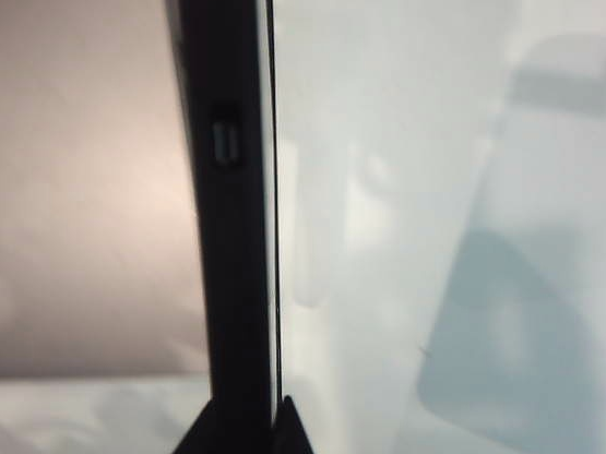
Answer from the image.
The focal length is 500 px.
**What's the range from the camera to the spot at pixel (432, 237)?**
around 8.7 in

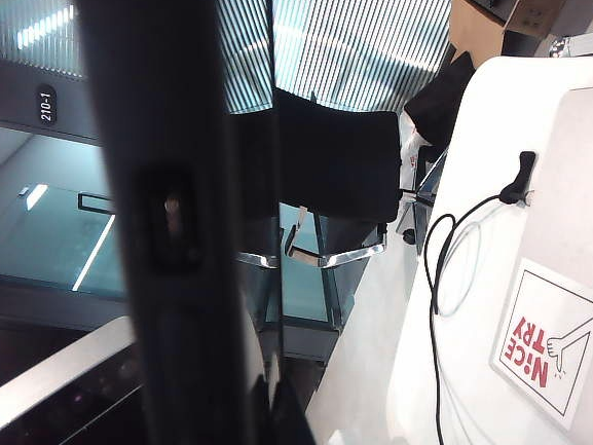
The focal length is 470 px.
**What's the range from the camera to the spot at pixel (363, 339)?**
around 103.7 in

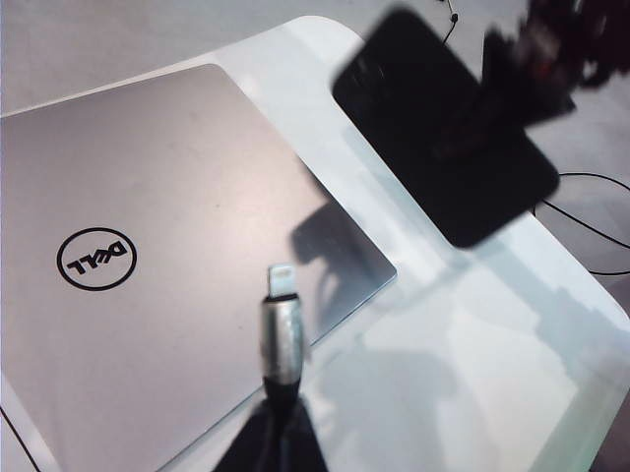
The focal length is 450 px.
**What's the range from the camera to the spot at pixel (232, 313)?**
around 10.5 in

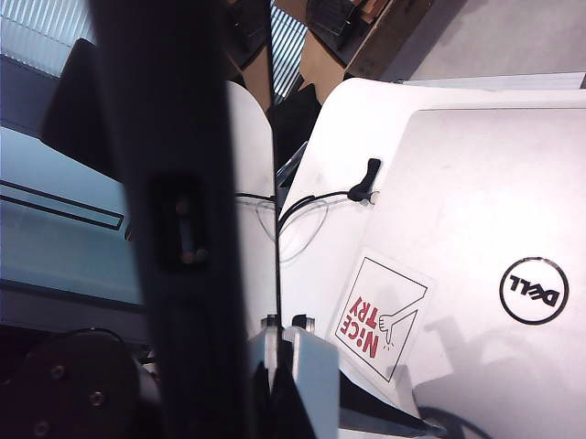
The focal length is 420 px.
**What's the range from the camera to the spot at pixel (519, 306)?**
around 9.8 in

